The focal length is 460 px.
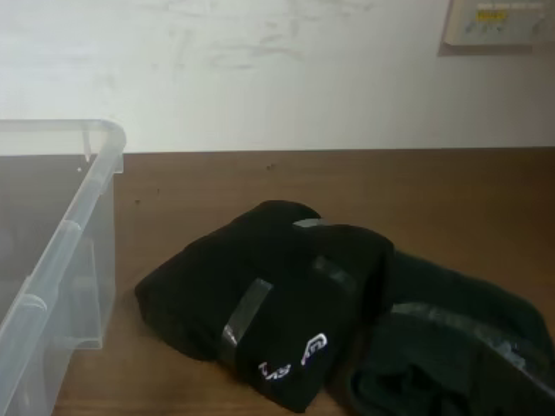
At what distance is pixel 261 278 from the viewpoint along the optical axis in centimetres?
31.2

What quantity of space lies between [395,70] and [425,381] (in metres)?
0.446

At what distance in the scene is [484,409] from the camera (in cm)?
8.9

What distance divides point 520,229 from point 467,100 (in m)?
0.222

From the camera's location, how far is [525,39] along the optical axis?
612 millimetres

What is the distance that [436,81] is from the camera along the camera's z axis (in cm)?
63.2

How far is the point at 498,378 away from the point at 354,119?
576mm

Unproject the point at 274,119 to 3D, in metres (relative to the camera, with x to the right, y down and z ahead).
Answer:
(-0.006, -0.117, 0.617)

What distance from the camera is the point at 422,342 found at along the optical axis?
0.942 feet

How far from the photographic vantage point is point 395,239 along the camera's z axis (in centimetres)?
47.0

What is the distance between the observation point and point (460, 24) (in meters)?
0.585

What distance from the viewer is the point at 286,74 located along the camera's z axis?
1.933 feet

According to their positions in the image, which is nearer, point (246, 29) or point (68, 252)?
point (68, 252)

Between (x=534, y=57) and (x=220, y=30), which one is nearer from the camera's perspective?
(x=220, y=30)

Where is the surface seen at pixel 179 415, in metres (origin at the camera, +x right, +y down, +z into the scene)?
(-0.059, 0.125, 0.273)

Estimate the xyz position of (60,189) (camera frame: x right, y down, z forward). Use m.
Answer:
(-0.164, -0.014, 0.328)

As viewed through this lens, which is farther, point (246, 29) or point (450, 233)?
point (246, 29)

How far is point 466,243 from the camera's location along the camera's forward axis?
1.562 feet

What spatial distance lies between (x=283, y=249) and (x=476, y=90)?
1.438 feet

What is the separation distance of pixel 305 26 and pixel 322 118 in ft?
0.400

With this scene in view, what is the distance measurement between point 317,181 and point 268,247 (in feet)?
0.787

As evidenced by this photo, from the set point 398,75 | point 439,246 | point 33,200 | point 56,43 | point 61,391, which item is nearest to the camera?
point 61,391

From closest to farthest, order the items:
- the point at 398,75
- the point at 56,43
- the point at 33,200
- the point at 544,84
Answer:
the point at 33,200 → the point at 56,43 → the point at 398,75 → the point at 544,84
